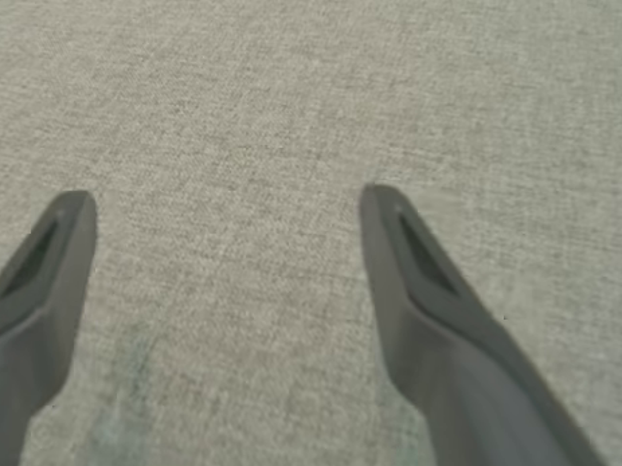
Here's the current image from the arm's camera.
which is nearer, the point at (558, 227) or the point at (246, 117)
point at (558, 227)
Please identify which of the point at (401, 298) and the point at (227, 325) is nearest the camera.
point at (401, 298)
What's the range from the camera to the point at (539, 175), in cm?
15.5
